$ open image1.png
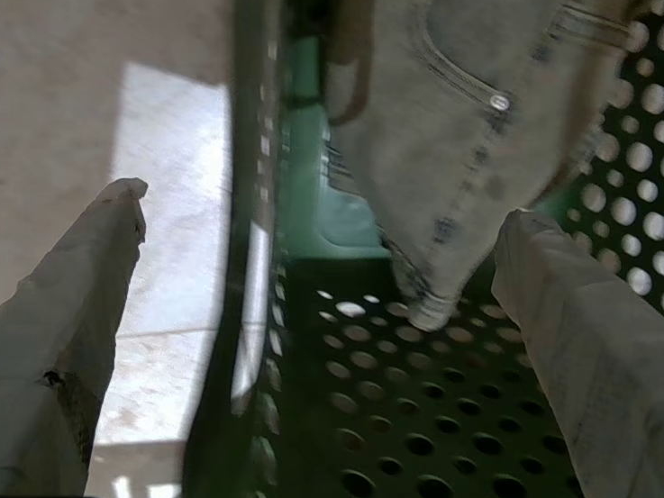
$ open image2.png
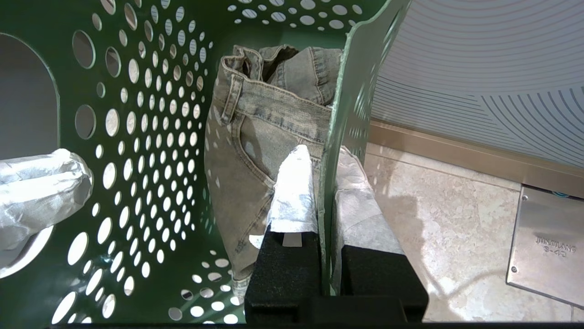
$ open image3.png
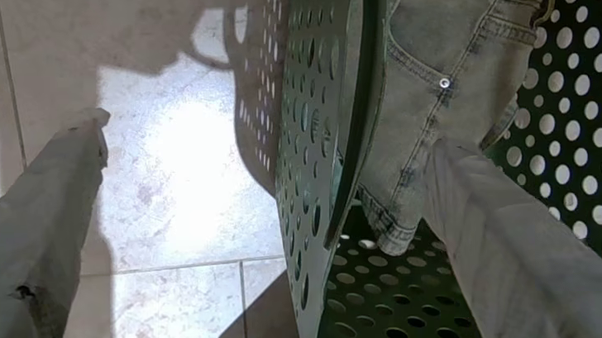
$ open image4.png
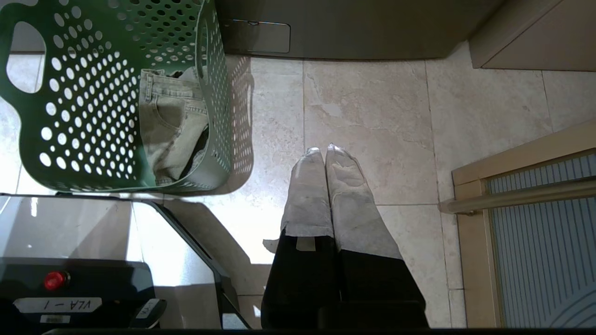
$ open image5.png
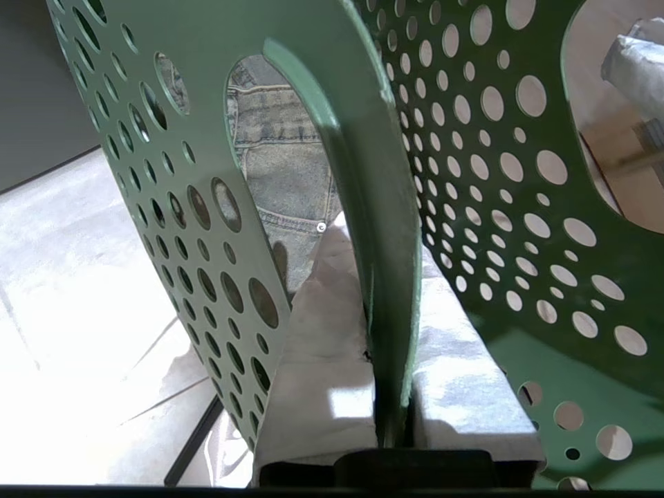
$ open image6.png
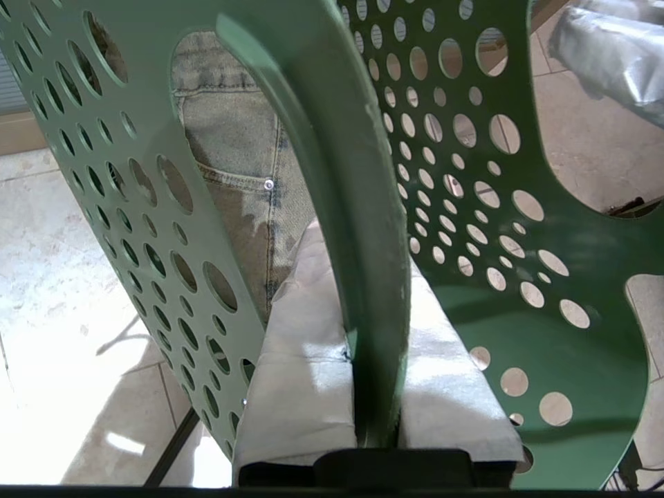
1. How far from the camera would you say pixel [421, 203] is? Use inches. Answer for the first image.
14.4 inches
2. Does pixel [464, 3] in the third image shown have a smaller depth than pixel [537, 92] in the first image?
No
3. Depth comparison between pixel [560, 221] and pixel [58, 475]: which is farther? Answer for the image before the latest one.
Pixel [58, 475]
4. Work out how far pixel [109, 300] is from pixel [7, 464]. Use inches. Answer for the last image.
10.8 inches
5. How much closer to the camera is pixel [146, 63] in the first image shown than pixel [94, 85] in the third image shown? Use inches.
3.2 inches
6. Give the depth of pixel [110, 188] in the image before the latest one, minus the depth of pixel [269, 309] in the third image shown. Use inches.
4.0 inches
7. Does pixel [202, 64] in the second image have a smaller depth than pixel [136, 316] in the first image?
Yes
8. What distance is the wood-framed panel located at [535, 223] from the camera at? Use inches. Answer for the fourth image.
20.5 inches
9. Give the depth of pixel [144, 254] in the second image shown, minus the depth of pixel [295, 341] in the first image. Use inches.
-6.0 inches
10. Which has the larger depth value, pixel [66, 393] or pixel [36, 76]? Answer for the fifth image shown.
Pixel [66, 393]
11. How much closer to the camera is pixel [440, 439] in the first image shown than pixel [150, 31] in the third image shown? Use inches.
7.0 inches
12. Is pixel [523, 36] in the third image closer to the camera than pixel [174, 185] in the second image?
No
